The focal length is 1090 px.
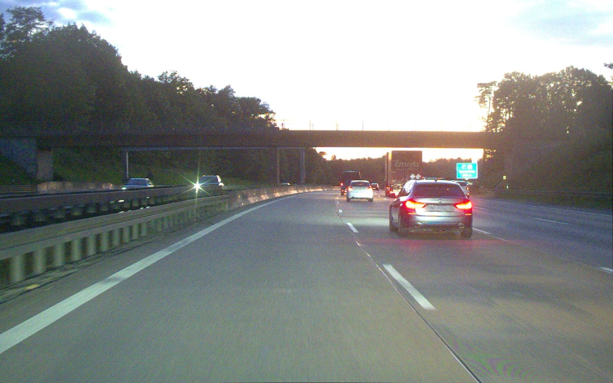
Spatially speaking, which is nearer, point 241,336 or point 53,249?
point 241,336

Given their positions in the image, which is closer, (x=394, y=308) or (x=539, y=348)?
(x=539, y=348)

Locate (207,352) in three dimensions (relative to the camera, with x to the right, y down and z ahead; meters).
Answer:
(-0.82, 1.38, 9.22)

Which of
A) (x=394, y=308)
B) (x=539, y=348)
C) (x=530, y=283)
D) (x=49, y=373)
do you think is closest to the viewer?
(x=49, y=373)

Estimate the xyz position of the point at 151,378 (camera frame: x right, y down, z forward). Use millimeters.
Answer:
(-1119, 1389, 8018)

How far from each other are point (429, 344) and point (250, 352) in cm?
166

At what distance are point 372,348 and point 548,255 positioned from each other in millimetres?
12200

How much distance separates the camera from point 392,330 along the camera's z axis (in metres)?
10.6

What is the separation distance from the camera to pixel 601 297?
13856mm

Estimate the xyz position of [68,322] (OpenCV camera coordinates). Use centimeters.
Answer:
(-235, 133, 1091)

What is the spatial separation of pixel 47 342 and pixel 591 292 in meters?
7.65

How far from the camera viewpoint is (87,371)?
8.20 metres

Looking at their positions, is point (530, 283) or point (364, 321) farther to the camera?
point (530, 283)

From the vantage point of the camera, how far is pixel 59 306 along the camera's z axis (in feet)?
39.8

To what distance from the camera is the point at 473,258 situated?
19919mm

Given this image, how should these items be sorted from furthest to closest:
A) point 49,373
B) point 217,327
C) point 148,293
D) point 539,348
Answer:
point 148,293 → point 217,327 → point 539,348 → point 49,373

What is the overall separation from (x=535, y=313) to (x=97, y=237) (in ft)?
36.7

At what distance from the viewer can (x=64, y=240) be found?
1625cm

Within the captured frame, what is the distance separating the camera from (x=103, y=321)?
11.0m

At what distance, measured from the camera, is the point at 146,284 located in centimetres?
1464

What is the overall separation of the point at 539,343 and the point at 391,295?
385 centimetres

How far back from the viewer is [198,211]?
122 feet

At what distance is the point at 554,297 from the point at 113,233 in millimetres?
11076
